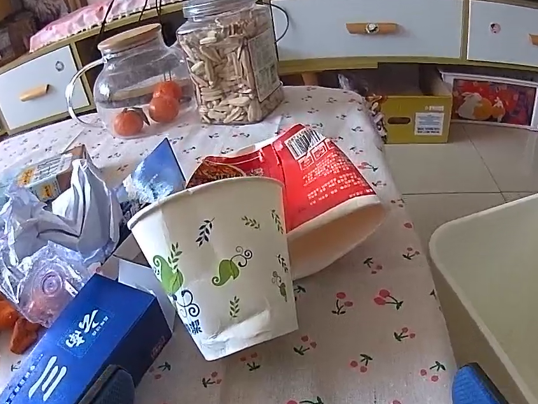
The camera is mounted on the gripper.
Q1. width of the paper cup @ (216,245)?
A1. 0.067 m.

